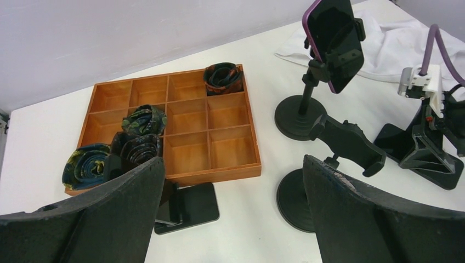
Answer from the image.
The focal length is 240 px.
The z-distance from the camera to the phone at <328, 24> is 29 centimetres.
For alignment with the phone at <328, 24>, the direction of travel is right.
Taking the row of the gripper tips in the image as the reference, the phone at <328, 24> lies above it.
